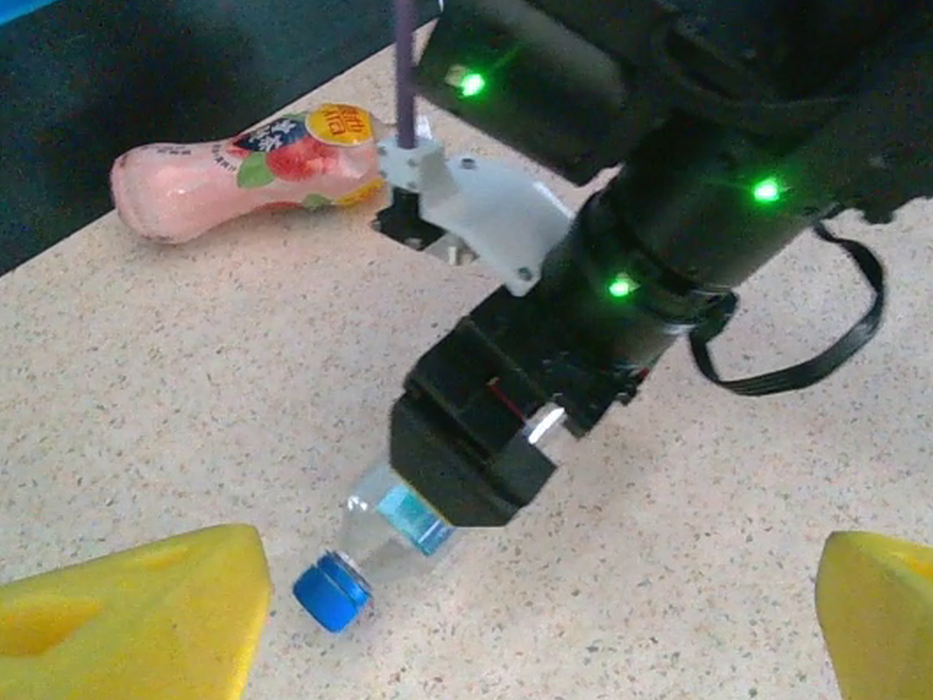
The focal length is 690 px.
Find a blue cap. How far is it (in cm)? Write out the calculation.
Pixel: (330, 589)
Endpoints: (309, 568), (356, 616)
Size in the image = sqrt((356 - 309)**2 + (616 - 568)**2) = 67 px
True size ~ 3.0 cm
Distance = focal length * true size / size in the image = 690 * 3.0 / 67 = 30.9 cm
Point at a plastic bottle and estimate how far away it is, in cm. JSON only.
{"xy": [311, 161], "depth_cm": 44.3}
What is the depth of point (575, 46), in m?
0.173
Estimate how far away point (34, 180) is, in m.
0.449
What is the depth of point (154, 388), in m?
0.411
